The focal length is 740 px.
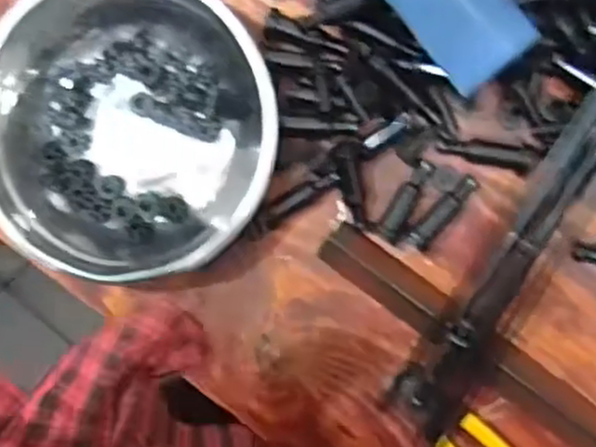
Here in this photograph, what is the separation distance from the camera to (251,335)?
0.58 meters

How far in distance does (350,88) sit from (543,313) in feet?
0.71

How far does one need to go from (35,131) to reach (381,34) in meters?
0.28

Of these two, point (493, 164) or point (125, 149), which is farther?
point (125, 149)

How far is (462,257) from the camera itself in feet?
1.80

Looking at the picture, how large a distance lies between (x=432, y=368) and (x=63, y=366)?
27.7 centimetres

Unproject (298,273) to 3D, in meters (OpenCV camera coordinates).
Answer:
(0.001, 0.039, 0.570)

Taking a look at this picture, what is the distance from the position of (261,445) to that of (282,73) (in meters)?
0.29

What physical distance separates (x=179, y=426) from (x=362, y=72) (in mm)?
301

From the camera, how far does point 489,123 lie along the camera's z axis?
0.55 meters

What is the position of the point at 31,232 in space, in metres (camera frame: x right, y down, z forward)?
(-0.201, 0.007, 0.556)

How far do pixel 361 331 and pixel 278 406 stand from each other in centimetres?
9.0

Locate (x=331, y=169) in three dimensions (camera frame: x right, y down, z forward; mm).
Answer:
(25, -41, 554)

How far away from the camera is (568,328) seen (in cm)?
54.5

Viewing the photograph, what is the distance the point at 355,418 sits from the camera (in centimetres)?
56.4

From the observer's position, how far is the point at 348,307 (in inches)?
22.22

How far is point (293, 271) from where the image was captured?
57.1 cm

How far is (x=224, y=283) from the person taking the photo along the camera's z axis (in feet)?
1.90

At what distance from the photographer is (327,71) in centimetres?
53.7
